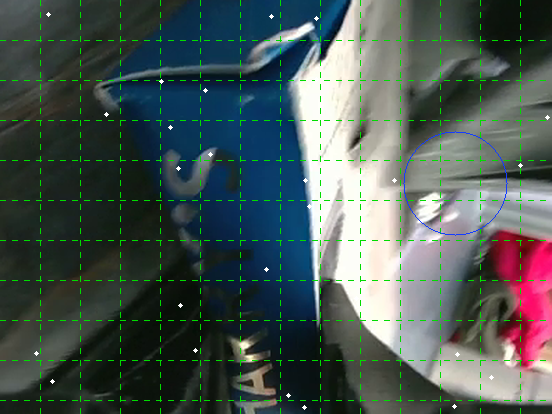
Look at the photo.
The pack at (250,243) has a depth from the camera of 0.095 meters.
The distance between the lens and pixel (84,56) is 0.111 meters.
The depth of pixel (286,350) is 0.111 meters.
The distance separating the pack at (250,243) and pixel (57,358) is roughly 0.061 meters.
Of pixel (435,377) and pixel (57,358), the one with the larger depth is pixel (435,377).
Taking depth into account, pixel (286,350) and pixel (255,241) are 0.029 meters apart.
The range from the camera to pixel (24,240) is 0.109 meters.
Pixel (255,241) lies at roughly 0.095 meters from the camera.
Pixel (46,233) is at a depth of 0.113 meters.
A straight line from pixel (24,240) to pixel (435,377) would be 0.681 meters long.
